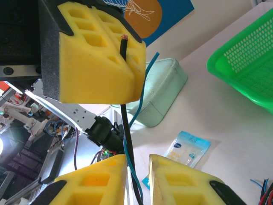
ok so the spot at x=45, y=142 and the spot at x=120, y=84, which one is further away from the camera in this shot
spot at x=45, y=142
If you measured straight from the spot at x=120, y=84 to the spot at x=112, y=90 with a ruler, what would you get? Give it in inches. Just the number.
0.2
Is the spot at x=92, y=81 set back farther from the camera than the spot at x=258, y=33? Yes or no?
no
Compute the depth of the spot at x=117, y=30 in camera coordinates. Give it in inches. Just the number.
4.0
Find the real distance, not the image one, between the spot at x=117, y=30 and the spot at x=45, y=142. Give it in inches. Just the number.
105.7
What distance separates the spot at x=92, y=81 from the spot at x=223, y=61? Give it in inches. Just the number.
18.3
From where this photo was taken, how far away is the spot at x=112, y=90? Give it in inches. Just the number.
3.0
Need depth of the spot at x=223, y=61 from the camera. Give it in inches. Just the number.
17.8
